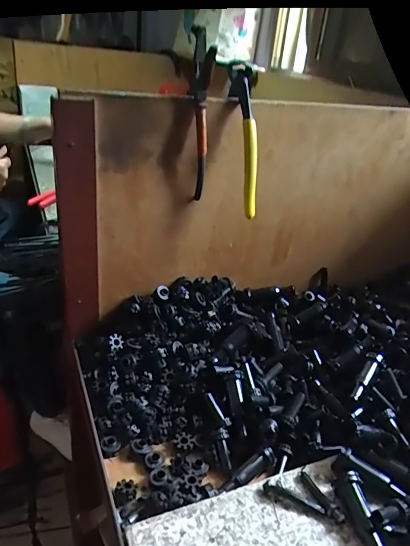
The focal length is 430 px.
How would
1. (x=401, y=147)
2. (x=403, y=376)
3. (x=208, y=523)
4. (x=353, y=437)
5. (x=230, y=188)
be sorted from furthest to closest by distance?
(x=401, y=147) → (x=230, y=188) → (x=403, y=376) → (x=353, y=437) → (x=208, y=523)

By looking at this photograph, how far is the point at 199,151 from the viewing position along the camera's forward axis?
46.2 cm

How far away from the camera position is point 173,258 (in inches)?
20.64

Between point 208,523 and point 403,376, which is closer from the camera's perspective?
point 208,523

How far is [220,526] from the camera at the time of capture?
1.100ft

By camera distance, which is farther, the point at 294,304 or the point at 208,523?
the point at 294,304

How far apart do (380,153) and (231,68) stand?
10.25 inches

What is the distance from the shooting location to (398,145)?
23.76 inches

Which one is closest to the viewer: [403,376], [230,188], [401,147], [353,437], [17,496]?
[353,437]

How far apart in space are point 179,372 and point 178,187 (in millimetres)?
201

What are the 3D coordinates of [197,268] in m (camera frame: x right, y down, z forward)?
(-0.010, -0.006, 0.550)

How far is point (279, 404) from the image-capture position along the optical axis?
1.451ft

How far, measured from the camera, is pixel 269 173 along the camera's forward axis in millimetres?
527

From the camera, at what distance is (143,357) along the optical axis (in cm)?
46.9

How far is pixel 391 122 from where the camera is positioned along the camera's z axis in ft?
1.887

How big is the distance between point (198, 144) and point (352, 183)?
0.823 feet

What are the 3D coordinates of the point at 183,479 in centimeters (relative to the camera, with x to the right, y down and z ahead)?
(-1.8, 18.2, 38.1)

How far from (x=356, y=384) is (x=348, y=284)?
0.927ft

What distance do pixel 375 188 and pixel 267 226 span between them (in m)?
0.181

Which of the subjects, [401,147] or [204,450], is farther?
[401,147]

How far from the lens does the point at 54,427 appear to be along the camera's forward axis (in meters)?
1.124

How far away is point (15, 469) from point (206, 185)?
3.649 feet

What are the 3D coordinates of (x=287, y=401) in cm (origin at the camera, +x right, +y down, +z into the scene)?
(8.4, 13.2, 44.3)
